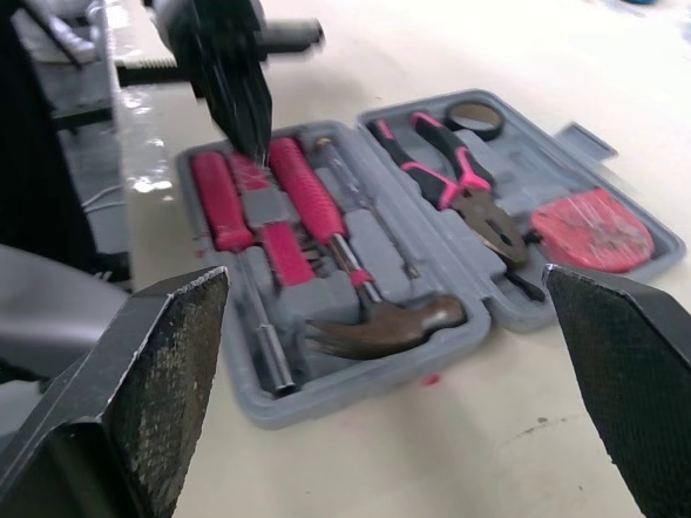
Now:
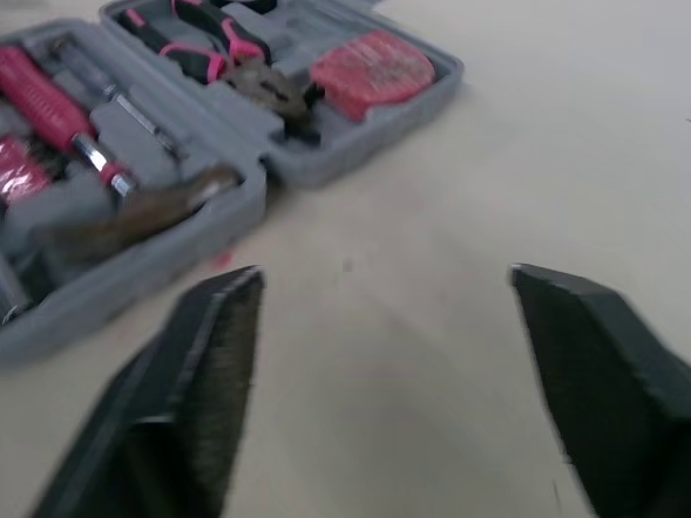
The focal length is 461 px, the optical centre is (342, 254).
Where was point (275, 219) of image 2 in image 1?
[483, 354]
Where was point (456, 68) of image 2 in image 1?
[677, 248]
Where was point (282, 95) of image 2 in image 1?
[506, 238]
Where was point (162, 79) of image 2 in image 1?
[404, 196]
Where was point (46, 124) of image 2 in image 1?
[312, 218]
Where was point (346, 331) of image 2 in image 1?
[538, 485]
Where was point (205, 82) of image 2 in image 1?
[439, 207]
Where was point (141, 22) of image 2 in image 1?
[389, 136]
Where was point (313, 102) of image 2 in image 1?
[528, 245]
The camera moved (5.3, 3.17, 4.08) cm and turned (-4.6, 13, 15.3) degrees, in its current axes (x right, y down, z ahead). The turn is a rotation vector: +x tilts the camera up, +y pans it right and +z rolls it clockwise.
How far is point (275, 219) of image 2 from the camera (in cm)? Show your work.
Match in image 1: (483, 354)
Lens distortion: small
Without the rotation = (483, 354) rotated by (4.6, -13, -15.3) degrees = (390, 288)
Shift in x = 390 − 275 = 115 px
Pixels from centre = 390 − 342 = 48 px
Depth = (focal length × move right − pixels from centre × move ahead) / shift = (461 × 5.3 − 48 × 4.08) / 115 = (2443.3 − 195.84) / 115 = 2247.46 / 115 = 19.5 cm
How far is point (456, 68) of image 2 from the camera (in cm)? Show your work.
Match in image 1: (677, 248)
Lens distortion: small
Without the rotation = (677, 248) rotated by (4.6, -13, -15.3) degrees = (525, 148)
Shift in y = 148 − 68 = 80 px
Pixels from centre = 148 − 254 = -106 px
Depth = (focal length × move down − pixels from centre × move ahead) / shift = (461 × 3.17 − (-106) × 4.08) / 80 = (1461.37 − (-432.48)) / 80 = 1893.85 / 80 = 23.7 cm
